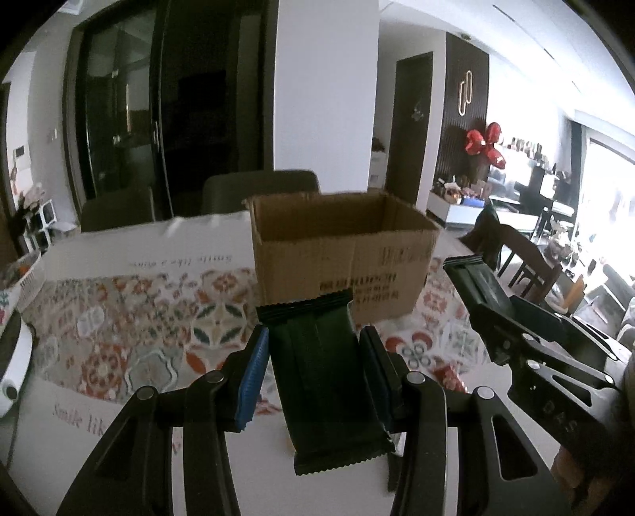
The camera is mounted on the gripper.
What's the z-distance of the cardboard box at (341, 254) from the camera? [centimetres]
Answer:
25.9 cm.
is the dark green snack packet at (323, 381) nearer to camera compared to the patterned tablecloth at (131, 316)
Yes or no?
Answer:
Yes.
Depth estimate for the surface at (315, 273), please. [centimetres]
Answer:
26.5 cm.
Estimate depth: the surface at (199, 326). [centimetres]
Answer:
33.1 cm.
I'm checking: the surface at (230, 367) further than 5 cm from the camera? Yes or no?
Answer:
Yes.
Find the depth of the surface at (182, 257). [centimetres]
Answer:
48.6 cm.
